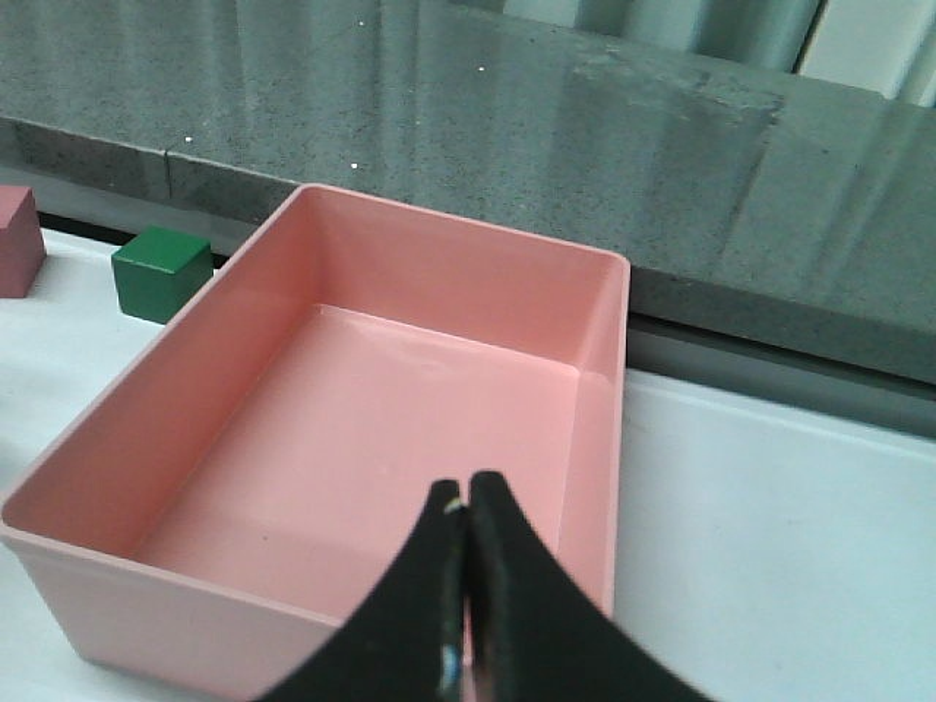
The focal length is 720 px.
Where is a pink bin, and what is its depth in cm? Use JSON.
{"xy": [382, 347], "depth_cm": 53.2}
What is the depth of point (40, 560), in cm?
27.4
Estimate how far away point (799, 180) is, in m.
0.685
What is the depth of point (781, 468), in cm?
50.3
